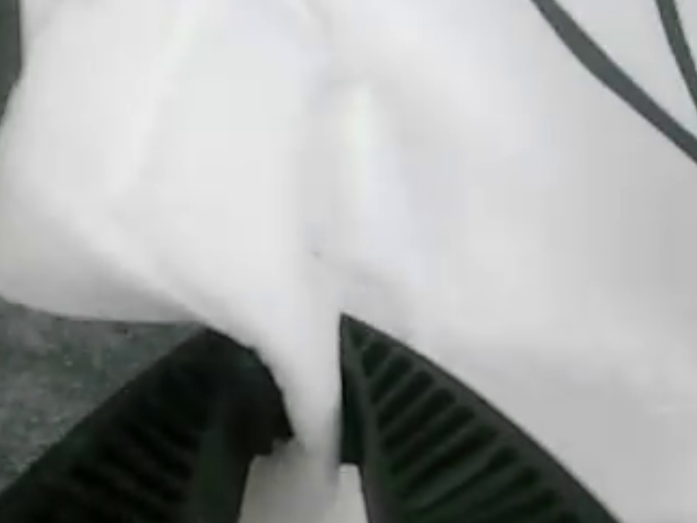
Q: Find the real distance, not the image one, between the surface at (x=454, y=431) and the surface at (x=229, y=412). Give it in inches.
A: 1.0 inches
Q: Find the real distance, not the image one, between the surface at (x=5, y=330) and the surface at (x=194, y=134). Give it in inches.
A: 2.5 inches
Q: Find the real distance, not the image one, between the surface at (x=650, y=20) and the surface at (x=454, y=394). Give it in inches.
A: 2.7 inches
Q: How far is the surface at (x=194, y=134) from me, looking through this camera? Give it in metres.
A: 0.131 metres
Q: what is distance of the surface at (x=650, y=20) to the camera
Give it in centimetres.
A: 14.5 centimetres
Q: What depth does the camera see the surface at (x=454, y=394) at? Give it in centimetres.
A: 11.4 centimetres
